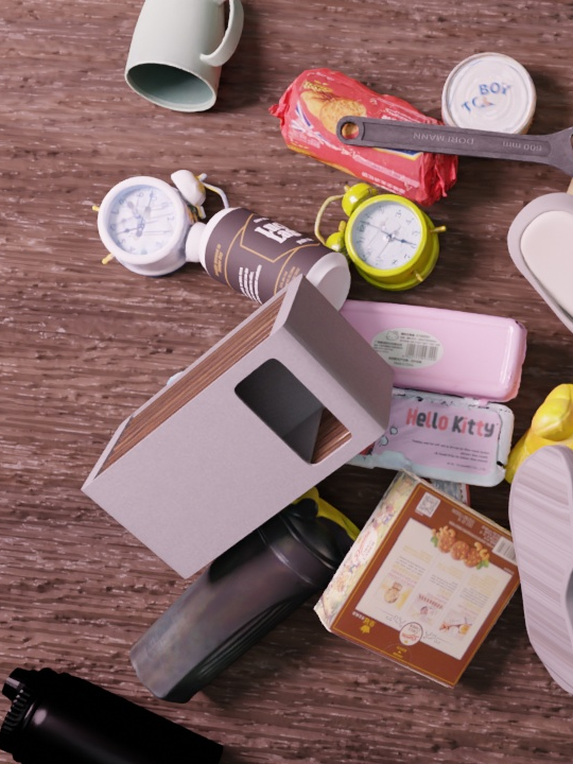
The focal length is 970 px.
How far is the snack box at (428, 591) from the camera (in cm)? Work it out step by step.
Edges: (467, 500), (373, 652)
Real size across the line of sight ≈ 15.5 cm
Size in the image = sqrt((467 - 373)^2 + (652 - 500)^2) = 179 px
Distance = focal length * real size / size in the image = 970 * 15.5 / 179 = 84.0 cm
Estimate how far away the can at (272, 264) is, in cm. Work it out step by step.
Edges: (194, 225), (346, 299)
Real size across the line of sight ≈ 15.1 cm
Size in the image = sqrt((346 - 194)^2 + (299 - 225)^2) = 169 px
Distance = focal length * real size / size in the image = 970 * 15.1 / 169 = 86.7 cm
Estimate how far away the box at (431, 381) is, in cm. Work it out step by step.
Edges: (353, 327), (524, 328)
Real size across the line of sight ≈ 15.3 cm
Size in the image = sqrt((524 - 353)^2 + (328 - 327)^2) = 171 px
Distance = focal length * real size / size in the image = 970 * 15.3 / 171 = 86.8 cm
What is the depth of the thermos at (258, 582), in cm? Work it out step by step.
Edges: (142, 683), (345, 515)
Real size across the line of sight ≈ 23.4 cm
Size in the image = sqrt((345 - 142)^2 + (683 - 515)^2) = 264 px
Distance = focal length * real size / size in the image = 970 * 23.4 / 264 = 86.0 cm
